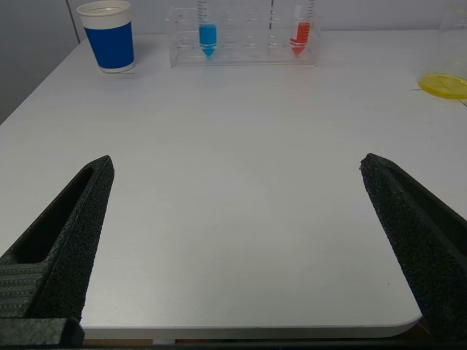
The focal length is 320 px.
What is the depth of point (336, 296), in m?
0.217
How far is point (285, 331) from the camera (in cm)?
20.4
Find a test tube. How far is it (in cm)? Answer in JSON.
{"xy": [207, 28], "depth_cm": 50.0}
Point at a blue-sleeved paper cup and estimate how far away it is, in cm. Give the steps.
Position in the image: (105, 15)
Edge pixels: (88, 38), (131, 34)
Apparent size = sqrt((131 - 88)^2 + (38 - 34)^2) = 43 px
Actual size: about 6.3 cm
Depth = focal length * actual size / apparent size = 320 * 6.3 / 43 = 46.9 cm
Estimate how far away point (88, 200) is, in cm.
9.5
